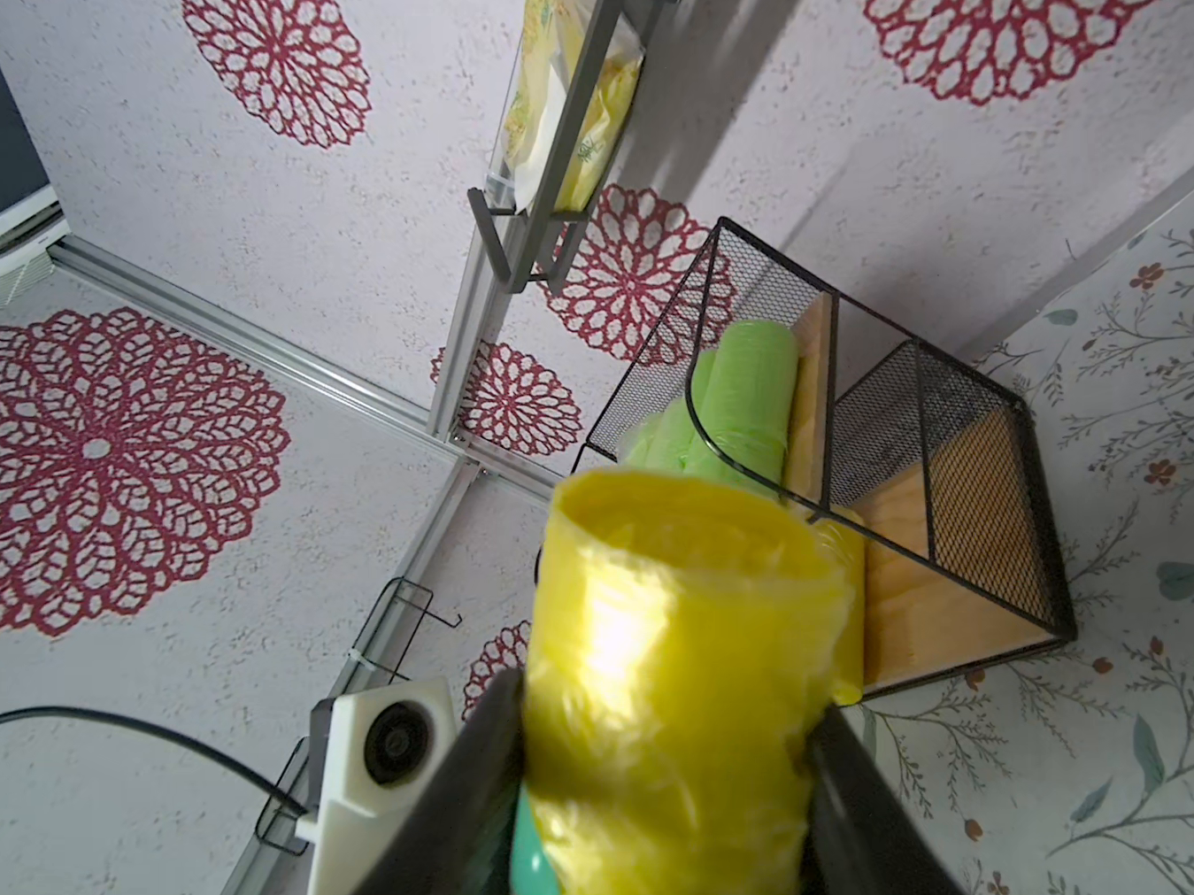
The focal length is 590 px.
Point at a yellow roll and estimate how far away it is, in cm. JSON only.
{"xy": [691, 600], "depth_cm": 6.8}
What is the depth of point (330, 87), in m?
0.534
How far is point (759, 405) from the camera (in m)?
0.344
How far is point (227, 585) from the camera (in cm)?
67.3
